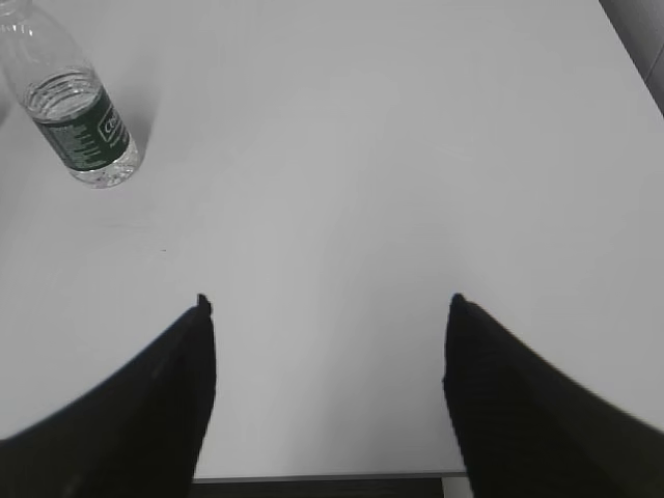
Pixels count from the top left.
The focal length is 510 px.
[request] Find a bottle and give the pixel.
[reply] (82, 120)
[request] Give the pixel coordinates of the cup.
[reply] Can't see any cup
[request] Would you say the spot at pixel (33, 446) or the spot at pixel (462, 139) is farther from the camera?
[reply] The spot at pixel (462, 139)
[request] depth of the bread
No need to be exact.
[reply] Bread not visible
